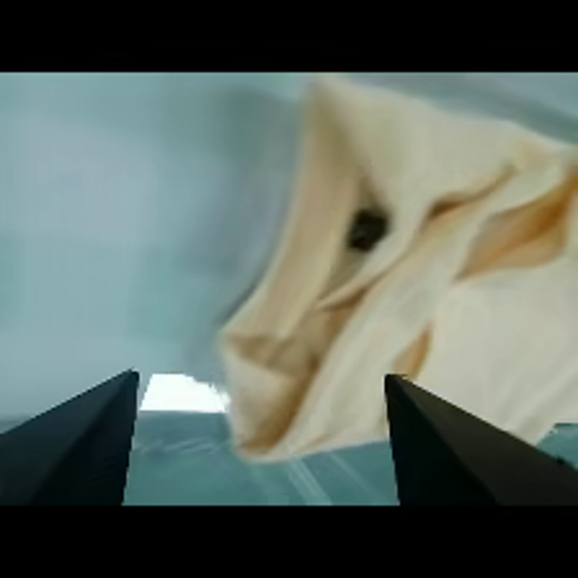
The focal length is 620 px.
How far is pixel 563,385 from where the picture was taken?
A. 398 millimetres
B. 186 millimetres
A
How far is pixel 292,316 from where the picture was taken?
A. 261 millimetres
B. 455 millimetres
A
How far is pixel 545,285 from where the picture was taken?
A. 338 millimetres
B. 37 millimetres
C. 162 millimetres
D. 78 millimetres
A
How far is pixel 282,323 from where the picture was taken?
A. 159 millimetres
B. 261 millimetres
B
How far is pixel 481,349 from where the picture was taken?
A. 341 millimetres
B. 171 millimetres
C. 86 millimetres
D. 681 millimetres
A
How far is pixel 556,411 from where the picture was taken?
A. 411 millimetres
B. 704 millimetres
A
